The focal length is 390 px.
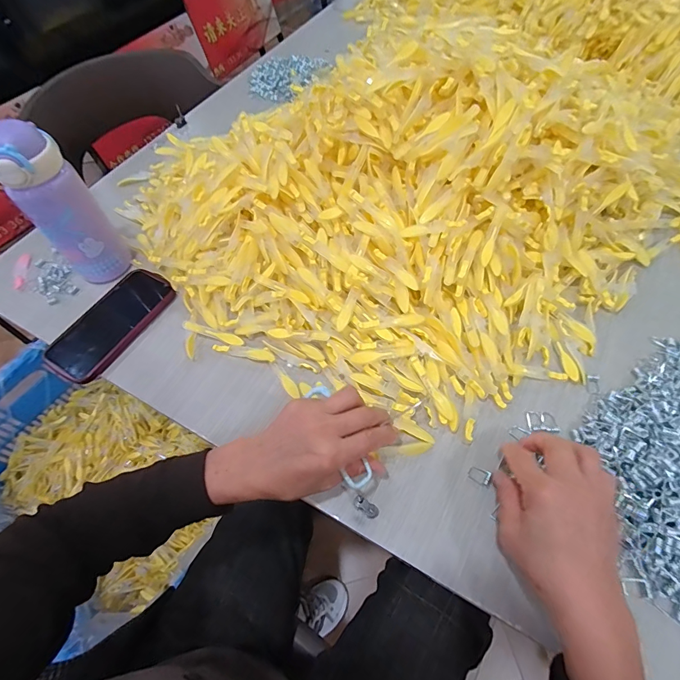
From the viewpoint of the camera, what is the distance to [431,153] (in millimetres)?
469

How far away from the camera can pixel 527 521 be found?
0.941 feet

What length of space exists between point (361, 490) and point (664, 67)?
85.8 cm

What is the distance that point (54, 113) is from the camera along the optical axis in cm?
83.0

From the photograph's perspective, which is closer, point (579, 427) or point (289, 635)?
point (579, 427)

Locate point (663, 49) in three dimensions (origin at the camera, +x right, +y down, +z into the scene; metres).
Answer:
(0.551, -0.493, 0.673)

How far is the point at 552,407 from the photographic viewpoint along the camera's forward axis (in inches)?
16.32

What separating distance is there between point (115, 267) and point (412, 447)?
0.460 metres

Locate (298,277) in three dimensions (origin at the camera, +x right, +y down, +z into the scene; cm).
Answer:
(-5.2, -7.8, 48.6)

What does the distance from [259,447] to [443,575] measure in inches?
7.89

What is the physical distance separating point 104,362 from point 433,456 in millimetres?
399

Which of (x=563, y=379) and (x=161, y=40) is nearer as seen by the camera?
(x=563, y=379)

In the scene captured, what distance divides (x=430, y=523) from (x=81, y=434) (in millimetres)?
921

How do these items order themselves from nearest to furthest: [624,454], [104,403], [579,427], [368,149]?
[624,454] < [579,427] < [368,149] < [104,403]

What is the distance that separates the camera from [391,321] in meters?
0.448

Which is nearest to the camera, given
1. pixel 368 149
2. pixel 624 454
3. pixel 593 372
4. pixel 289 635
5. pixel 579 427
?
pixel 624 454

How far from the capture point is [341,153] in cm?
51.2

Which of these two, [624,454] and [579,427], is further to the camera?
[579,427]

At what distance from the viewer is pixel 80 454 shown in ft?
2.990

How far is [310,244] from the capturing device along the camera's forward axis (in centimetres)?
48.7

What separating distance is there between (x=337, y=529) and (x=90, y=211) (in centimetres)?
89.1

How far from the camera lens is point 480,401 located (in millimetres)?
426

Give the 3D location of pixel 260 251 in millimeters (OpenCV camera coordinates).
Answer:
(-105, -117, 514)
